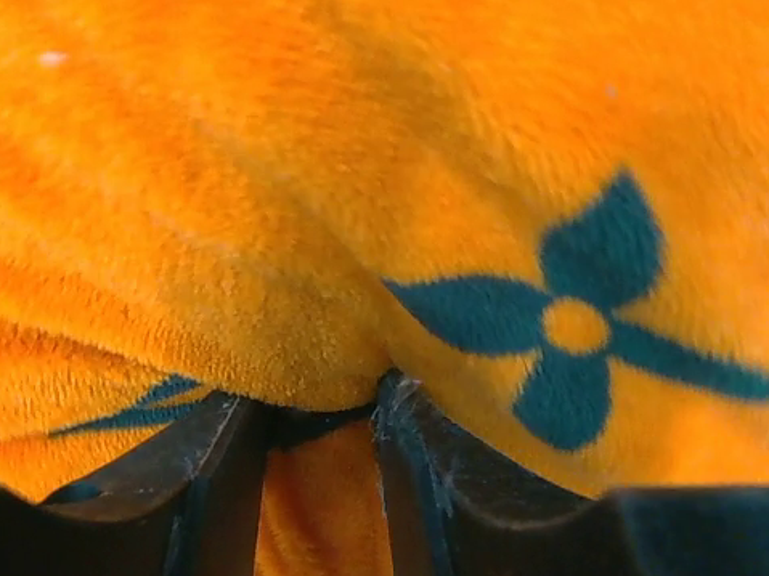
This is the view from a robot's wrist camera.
The orange plush at <310, 231> sideways from the fingers: how far? Report lengths in centimeters. Answer in a sentence.
The left/right gap between the gripper fingers and the orange plush at <310, 231> measures 0.2cm to the left.

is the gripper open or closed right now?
it's partly open, with a gap between the two fingers.

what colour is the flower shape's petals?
dark teal

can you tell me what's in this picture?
a close-up of soft, fuzzy fabric with a flower-like pattern on it, with dark gripper fingers at the bottom edge.

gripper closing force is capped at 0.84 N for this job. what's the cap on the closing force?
0.84 N

Along the gripper's forward direction, how far do the fingertips have left to the orange plush at <310, 231>? Report lengths in centimeters. Answer in a sentence.
The orange plush at <310, 231> lies ahead of the gripper tips, along the gripper axis, by 0.5cm.

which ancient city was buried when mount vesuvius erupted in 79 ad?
pompeii was buried by the eruption, along with nearby herculaneum.

